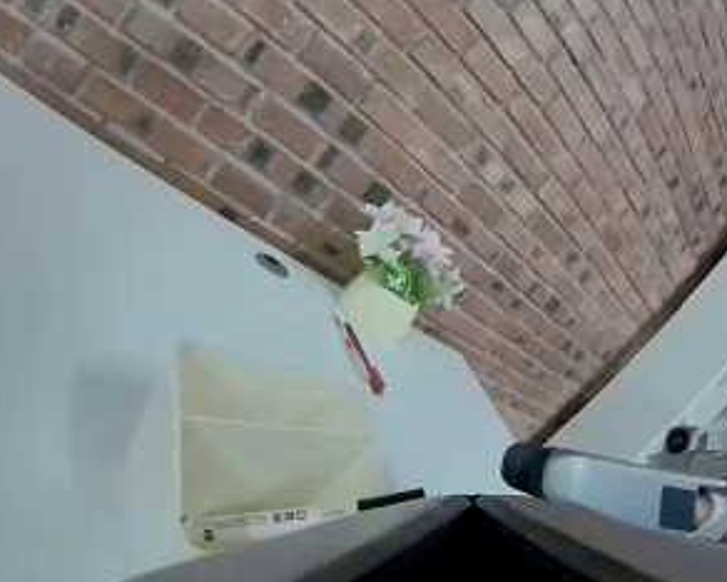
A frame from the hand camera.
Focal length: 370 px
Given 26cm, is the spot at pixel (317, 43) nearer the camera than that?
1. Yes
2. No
2
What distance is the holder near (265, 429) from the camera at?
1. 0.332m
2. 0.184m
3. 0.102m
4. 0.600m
2
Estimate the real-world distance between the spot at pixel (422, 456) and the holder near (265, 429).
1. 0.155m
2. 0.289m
2
